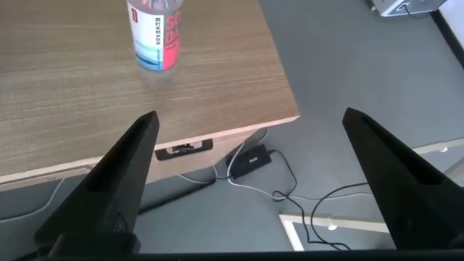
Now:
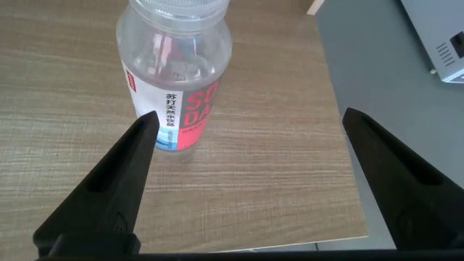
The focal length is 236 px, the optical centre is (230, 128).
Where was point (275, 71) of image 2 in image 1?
[222, 15]
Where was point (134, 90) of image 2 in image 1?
[136, 22]
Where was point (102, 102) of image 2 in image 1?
[100, 53]
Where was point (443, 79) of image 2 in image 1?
[381, 13]
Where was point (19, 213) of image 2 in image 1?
[69, 129]
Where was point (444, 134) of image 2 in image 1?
[386, 63]
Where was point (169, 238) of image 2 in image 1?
[170, 131]
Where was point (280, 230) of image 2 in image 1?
[241, 118]
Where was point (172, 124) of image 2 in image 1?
[159, 42]
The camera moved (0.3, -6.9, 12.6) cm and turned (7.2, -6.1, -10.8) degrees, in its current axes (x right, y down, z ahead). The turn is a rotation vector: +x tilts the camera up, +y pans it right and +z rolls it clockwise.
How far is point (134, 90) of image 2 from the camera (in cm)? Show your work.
Same point in image 1: (136, 22)
Lens distortion: small
With the camera's turn undone = (136, 22) rotated by (-7.2, 6.1, 10.8) degrees = (185, 46)
Disparity in x = 185 - 134 = 51 px
Pixels from centre = 185 - 230 = -45 px
Depth = (focal length * move right - pixels from centre * move ahead) / disparity = (236 * 0.3 - (-45) * 12.6) / 51 = (70.8 - (-567)) / 51 = 637.8 / 51 = 12.5 cm
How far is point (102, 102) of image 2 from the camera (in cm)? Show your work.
Same point in image 1: (100, 53)
Lens distortion: small
With the camera's turn undone = (100, 53) rotated by (-7.2, 6.1, 10.8) degrees = (147, 68)
Disparity in x = 147 - 102 = 45 px
Pixels from centre = 147 - 230 = -83 px
Depth = (focal length * move right - pixels from centre * move ahead) / disparity = (236 * 0.3 - (-83) * 12.6) / 45 = (70.8 - (-1045.8)) / 45 = 1116.6 / 45 = 24.8 cm
